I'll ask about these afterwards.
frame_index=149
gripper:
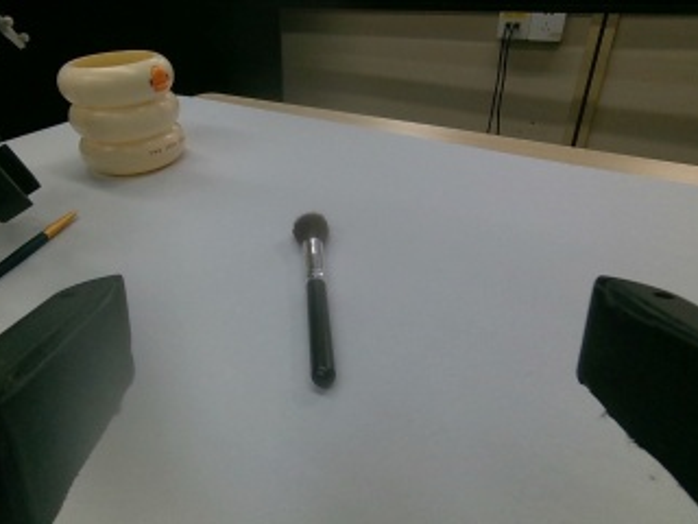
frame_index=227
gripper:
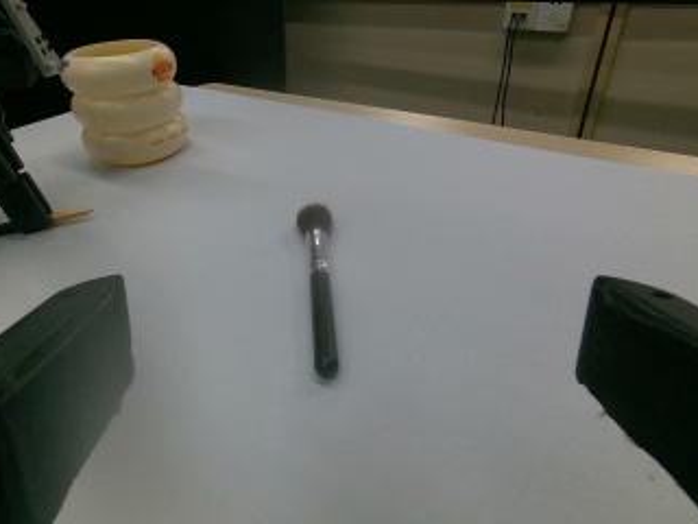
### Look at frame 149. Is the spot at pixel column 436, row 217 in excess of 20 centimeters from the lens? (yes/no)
Yes

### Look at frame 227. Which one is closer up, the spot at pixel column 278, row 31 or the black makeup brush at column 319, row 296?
The black makeup brush at column 319, row 296

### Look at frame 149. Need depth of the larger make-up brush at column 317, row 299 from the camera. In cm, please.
26 centimeters

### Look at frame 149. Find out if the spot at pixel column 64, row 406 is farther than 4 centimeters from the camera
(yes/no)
Yes

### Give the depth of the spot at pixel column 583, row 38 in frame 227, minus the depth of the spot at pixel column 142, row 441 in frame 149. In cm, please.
113 centimeters

